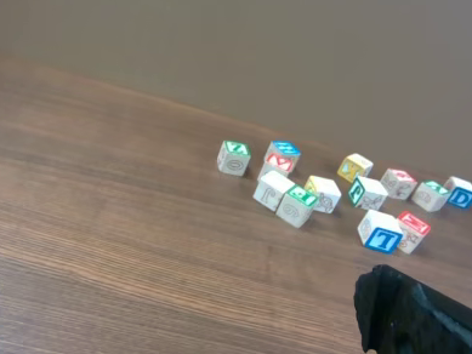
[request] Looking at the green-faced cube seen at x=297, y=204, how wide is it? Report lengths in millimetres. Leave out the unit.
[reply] 32
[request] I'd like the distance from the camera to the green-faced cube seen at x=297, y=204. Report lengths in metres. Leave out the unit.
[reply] 0.410
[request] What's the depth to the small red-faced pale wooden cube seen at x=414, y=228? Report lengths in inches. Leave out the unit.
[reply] 16.4
